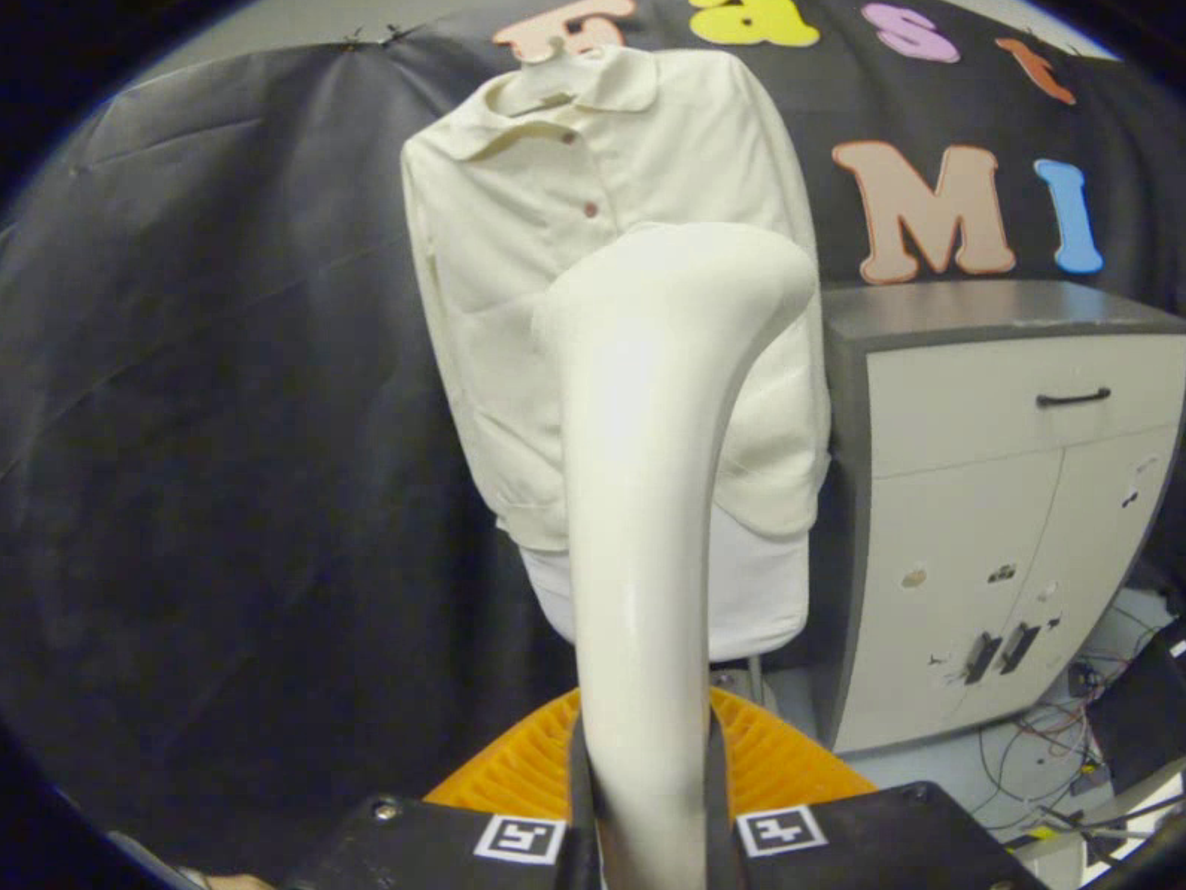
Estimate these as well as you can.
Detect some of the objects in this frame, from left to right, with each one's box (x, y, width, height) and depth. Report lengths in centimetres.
- cream button jacket: [401, 48, 427, 504]; 37.7 cm
- yellow letter: [831, 142, 184, 143]; 61.1 cm

